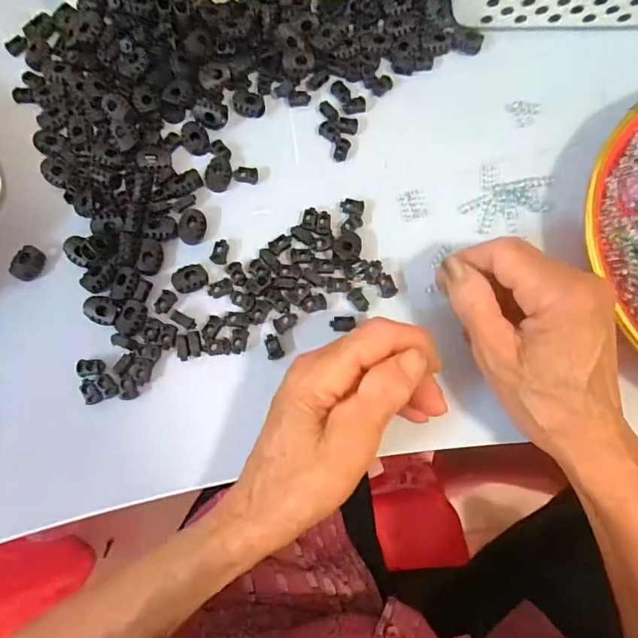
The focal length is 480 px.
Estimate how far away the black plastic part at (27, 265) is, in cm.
29.8
